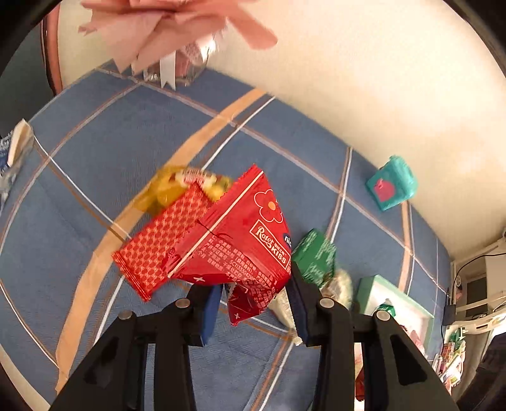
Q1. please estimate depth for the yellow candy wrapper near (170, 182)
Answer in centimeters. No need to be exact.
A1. 17

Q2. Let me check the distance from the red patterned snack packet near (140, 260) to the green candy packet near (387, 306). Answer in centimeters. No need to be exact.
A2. 34

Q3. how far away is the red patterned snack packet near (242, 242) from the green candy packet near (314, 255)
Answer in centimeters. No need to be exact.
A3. 14

